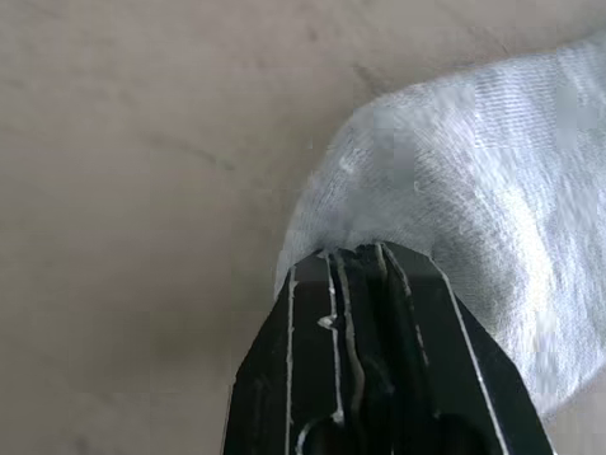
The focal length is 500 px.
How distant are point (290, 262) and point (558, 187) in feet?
0.236

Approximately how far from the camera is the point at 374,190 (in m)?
0.099

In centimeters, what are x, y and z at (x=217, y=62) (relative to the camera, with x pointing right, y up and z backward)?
(-1.9, 3.7, -11.1)

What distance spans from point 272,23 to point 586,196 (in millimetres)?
90

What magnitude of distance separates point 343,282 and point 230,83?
0.188 feet

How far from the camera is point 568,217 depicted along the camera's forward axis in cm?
12.2

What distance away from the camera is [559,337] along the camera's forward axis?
0.117 m

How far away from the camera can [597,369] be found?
0.414 feet

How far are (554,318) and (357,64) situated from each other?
0.255ft

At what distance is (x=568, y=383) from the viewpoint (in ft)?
0.401

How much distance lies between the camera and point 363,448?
0.205 ft

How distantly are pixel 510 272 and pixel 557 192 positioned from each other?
3.3 centimetres

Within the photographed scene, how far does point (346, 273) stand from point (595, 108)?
9.5 centimetres

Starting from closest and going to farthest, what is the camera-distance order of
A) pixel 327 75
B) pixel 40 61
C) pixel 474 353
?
pixel 474 353, pixel 40 61, pixel 327 75

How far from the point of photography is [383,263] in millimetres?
83

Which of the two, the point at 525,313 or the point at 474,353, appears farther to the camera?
the point at 525,313

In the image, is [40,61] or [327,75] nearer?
[40,61]

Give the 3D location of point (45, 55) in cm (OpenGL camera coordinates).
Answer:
(-5.1, 3.4, -9.8)

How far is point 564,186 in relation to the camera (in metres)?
0.122

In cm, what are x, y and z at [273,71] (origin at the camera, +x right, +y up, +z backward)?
(-0.7, 3.7, -11.6)

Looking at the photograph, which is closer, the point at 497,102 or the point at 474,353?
the point at 474,353

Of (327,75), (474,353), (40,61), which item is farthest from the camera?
(327,75)

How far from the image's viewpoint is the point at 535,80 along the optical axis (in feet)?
0.397
